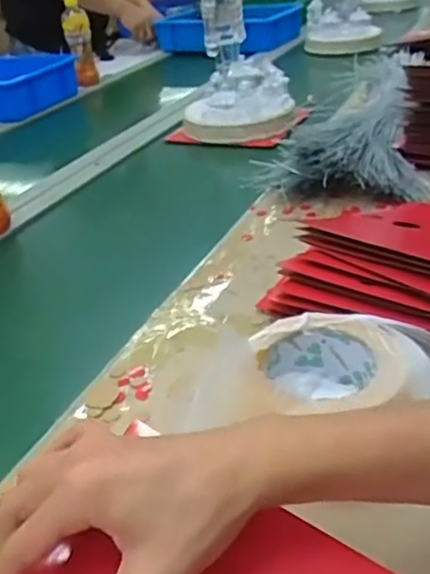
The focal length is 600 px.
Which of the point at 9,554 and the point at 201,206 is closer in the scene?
the point at 9,554

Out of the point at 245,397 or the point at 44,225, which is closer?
the point at 245,397

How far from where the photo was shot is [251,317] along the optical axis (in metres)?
0.575

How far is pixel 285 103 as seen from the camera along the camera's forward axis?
1088mm

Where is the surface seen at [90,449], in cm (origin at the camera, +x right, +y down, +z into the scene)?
(-5.9, 7.6, 29.4)

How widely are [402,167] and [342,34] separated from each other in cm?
104.4

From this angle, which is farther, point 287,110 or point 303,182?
point 287,110

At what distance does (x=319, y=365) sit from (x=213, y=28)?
2.543ft

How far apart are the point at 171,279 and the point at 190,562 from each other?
87.4 centimetres

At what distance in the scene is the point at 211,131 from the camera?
3.480 feet

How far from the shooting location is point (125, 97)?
1.761 metres

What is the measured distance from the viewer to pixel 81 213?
3.161 feet

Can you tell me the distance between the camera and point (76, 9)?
5.023 ft

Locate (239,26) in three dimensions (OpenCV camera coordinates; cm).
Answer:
(4.5, -47.1, 105.0)

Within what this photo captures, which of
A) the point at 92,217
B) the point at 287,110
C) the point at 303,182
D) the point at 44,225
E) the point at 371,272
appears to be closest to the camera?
the point at 371,272

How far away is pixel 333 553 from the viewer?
0.320 meters

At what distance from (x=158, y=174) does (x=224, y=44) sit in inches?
10.65

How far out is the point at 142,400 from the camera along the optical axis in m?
0.504

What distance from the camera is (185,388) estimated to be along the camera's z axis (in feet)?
1.645

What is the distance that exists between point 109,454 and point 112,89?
1593 millimetres

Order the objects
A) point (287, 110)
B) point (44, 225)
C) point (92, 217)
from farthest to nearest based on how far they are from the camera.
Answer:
point (287, 110)
point (92, 217)
point (44, 225)

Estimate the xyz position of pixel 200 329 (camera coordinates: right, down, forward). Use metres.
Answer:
(-0.013, 0.038, 0.571)

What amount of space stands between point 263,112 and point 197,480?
2.928ft
